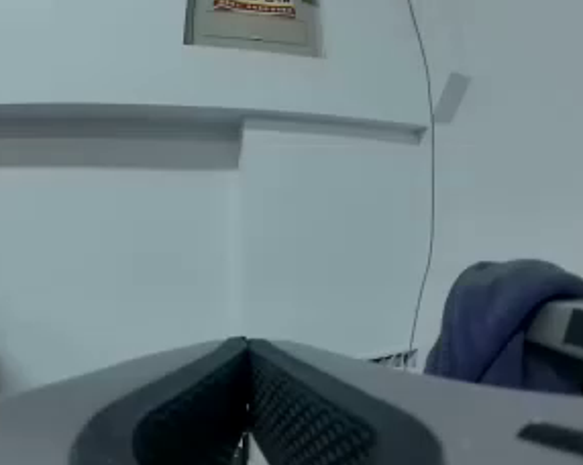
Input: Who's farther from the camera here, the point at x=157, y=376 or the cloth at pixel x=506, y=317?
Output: cloth at pixel x=506, y=317
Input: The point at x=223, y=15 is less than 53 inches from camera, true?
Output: Yes.
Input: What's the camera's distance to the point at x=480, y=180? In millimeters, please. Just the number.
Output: 987
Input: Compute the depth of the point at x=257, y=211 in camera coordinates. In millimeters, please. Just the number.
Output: 909
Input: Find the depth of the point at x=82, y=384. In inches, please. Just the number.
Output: 2.6
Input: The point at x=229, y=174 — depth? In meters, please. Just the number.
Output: 0.965
